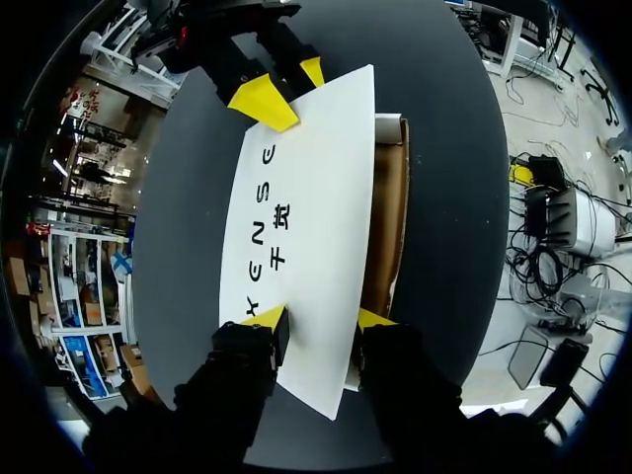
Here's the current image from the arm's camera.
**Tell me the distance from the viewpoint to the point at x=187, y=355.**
~258 mm

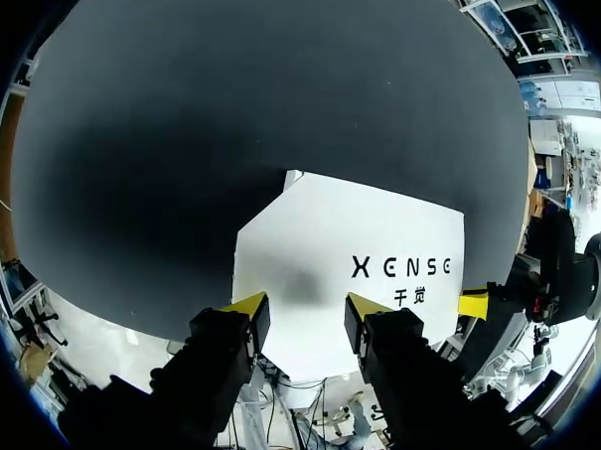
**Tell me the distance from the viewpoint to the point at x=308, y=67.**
~156 mm

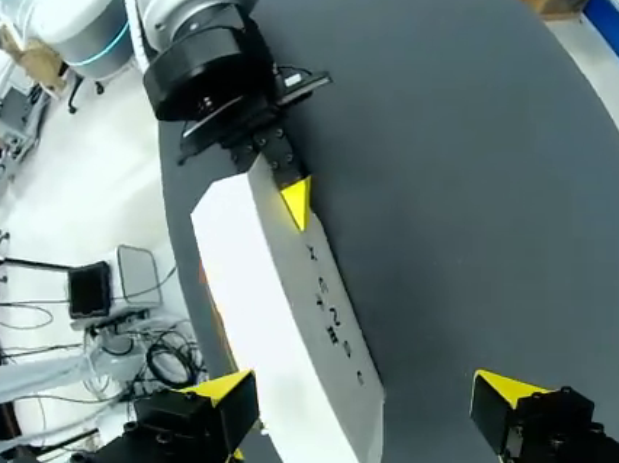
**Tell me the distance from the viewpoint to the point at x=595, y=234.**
~273 mm

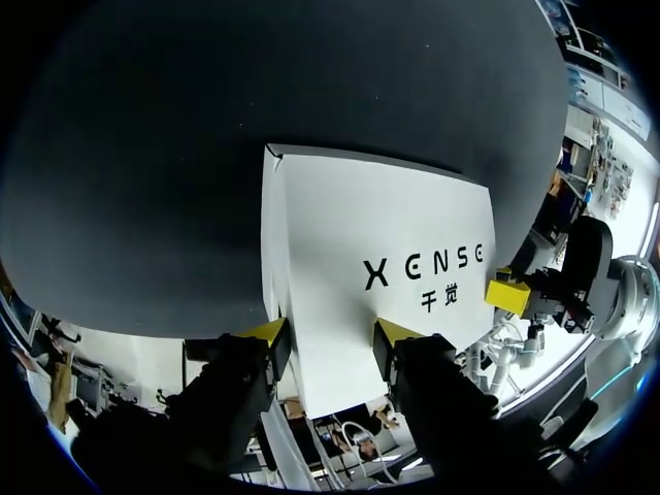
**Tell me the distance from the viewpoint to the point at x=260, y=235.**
~160 mm

